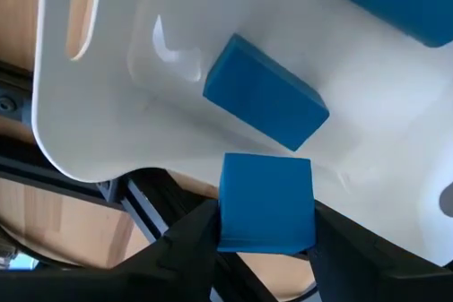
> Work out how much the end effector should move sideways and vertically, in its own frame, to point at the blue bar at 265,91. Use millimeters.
It's 3 millimeters right and 39 millimeters up.
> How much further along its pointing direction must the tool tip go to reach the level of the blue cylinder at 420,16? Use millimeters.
Still 44 millimeters.
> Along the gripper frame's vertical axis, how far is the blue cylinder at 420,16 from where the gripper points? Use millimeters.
You'd move 73 millimeters up.
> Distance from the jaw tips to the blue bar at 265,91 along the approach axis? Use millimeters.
Approx. 54 millimeters.
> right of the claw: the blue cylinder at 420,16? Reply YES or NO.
YES
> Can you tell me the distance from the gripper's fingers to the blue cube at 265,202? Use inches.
0.6 inches in a straight line.
